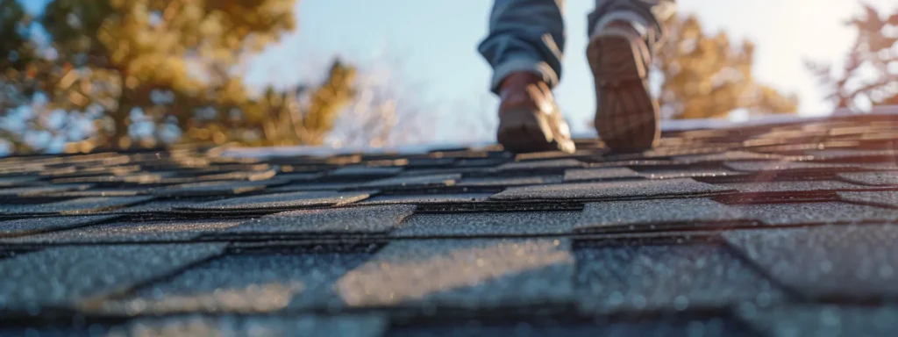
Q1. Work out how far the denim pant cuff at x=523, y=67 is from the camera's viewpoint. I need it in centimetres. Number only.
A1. 143.3

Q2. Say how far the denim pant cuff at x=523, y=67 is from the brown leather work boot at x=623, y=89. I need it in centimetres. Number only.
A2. 23.0

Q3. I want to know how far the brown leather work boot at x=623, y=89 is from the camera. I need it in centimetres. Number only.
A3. 136.7

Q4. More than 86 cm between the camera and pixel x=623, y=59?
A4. yes

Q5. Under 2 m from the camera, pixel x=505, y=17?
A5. yes

